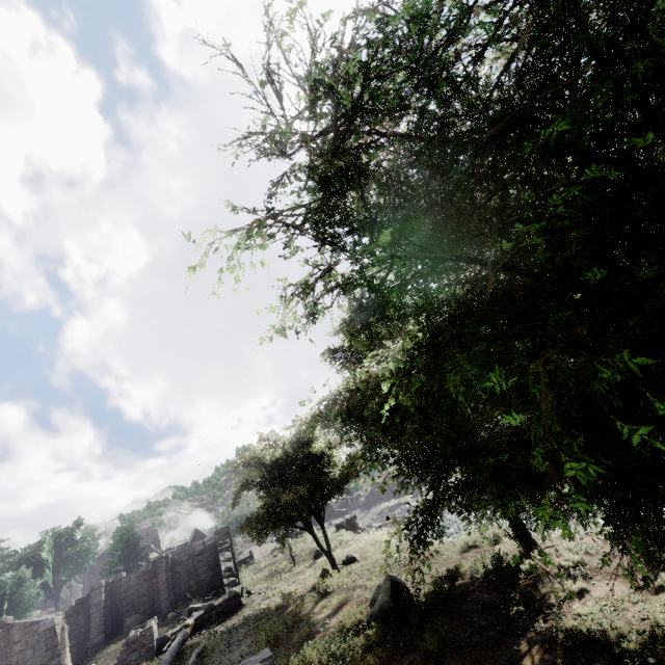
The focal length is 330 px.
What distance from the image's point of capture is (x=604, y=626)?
715 centimetres

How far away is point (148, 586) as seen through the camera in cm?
2652

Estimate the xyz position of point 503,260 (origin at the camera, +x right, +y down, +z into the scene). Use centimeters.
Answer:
(115, -49, 223)

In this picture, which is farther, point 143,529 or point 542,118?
point 143,529

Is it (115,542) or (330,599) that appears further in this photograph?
(115,542)

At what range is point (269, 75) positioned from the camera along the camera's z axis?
2.48 metres

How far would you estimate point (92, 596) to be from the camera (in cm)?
2473

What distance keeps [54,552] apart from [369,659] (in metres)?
64.3

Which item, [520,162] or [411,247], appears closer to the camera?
[520,162]

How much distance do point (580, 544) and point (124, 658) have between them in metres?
22.7

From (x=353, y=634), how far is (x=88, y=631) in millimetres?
25551

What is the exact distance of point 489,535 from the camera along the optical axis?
52.1 ft

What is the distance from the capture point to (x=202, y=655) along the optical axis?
15727 mm

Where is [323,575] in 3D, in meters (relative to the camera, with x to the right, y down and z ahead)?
(-0.47, 12.86, 17.62)

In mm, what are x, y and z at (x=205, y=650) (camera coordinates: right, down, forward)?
(-5981, 14966, 15625)

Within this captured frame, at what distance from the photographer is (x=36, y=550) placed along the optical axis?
1970 inches

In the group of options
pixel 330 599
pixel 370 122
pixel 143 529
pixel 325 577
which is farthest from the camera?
pixel 143 529

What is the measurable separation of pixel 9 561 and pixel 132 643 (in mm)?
50265

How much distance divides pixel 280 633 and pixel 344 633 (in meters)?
3.95

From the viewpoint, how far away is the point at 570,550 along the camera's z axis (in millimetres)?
10883

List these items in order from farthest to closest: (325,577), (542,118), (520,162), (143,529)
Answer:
(143,529), (325,577), (542,118), (520,162)

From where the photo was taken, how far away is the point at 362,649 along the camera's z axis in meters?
10.1

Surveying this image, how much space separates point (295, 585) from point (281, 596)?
3500 millimetres
